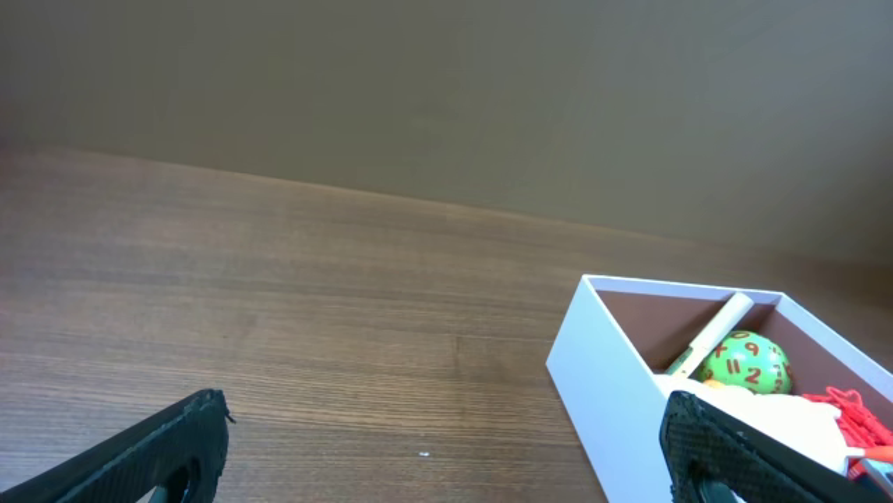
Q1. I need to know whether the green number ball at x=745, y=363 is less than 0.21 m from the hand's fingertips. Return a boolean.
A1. False

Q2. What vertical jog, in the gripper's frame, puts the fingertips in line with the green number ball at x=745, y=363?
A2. Down: 0.155 m

